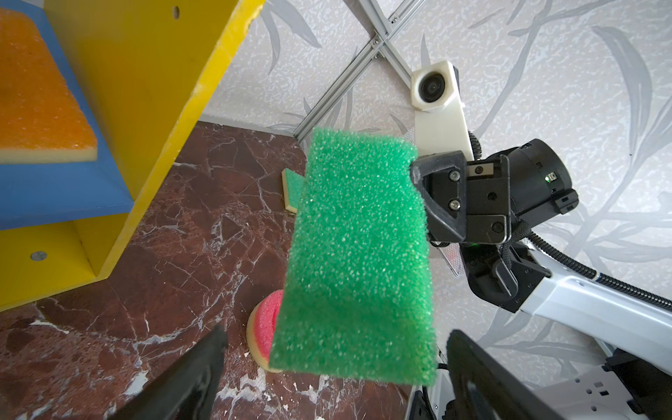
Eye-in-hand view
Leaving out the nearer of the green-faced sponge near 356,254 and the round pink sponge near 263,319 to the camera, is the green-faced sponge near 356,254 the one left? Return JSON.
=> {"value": "no"}
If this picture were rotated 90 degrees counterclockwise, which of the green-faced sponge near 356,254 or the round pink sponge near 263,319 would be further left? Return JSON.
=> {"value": "the green-faced sponge"}
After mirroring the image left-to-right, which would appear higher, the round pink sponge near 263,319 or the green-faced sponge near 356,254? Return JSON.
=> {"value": "the green-faced sponge"}
